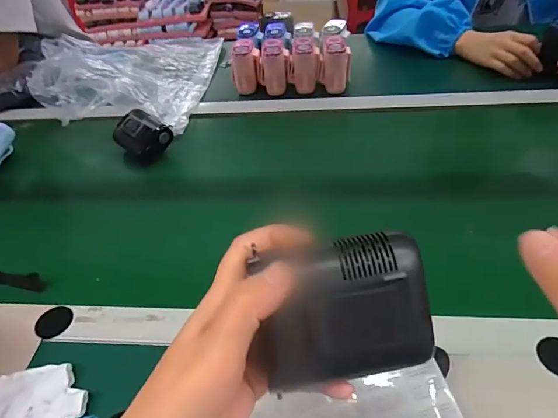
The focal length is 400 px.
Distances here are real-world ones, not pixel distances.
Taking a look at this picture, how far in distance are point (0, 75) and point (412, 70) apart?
3.093ft

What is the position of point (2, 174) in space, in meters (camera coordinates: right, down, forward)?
(-0.471, -0.058, 0.682)

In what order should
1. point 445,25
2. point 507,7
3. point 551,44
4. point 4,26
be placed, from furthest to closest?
point 507,7, point 4,26, point 445,25, point 551,44

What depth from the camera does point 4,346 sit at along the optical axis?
431 millimetres

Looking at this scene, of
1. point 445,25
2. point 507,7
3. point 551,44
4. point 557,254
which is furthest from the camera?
point 507,7

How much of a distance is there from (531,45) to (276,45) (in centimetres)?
45.2

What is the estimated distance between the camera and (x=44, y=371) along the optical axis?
381 mm

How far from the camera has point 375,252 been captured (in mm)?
184

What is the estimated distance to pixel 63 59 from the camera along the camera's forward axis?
0.826 meters

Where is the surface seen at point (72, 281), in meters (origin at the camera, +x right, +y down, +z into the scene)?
(-0.487, 0.172, 0.946)

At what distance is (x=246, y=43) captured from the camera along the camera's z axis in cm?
76.5

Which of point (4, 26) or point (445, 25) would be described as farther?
point (4, 26)

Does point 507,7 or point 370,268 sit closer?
point 370,268

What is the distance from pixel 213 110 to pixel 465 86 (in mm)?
530

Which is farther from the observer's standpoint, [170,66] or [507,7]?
[507,7]

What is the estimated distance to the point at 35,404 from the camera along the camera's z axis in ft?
1.165

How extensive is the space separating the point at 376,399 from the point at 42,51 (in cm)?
111.3

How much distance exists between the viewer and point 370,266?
0.182 m

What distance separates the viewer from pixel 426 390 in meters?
0.332

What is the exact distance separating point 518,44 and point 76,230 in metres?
0.987

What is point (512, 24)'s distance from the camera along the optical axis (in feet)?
3.295

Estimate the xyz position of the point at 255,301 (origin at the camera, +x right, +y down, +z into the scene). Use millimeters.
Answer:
(-10, 38, 164)

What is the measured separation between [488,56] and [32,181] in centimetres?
87.9
